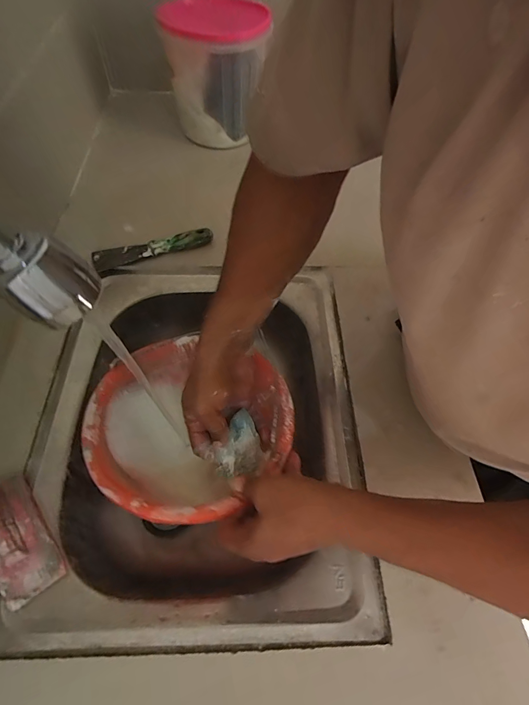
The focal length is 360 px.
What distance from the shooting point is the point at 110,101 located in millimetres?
886

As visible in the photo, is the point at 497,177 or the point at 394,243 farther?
the point at 394,243

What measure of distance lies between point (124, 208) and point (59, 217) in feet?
0.382

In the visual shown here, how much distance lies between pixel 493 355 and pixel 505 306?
0.117 feet

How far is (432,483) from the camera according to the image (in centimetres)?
42.5

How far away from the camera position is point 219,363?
0.411 meters

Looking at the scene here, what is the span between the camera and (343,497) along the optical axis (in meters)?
0.303

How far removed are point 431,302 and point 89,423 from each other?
38.7 centimetres

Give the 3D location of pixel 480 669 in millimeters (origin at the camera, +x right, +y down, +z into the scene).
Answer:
(202, 297, 341)

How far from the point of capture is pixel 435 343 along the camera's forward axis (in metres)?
0.261

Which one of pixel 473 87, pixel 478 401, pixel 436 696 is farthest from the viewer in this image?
pixel 436 696

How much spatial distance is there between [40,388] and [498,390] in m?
0.534

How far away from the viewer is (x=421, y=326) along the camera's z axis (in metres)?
0.266

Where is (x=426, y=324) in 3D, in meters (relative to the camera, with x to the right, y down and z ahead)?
(0.116, -0.020, 0.261)

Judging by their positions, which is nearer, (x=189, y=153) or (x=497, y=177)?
(x=497, y=177)

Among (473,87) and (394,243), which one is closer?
(473,87)

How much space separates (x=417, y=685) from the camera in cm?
33.8

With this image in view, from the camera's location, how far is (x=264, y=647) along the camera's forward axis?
34.8 centimetres

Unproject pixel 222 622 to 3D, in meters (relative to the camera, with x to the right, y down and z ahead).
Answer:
(-0.042, 0.269, 0.362)

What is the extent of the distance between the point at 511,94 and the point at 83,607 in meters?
0.513

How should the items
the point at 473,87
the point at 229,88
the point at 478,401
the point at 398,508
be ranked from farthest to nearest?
1. the point at 229,88
2. the point at 398,508
3. the point at 478,401
4. the point at 473,87

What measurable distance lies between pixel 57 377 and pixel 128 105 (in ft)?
2.594

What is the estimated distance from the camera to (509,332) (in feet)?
0.696
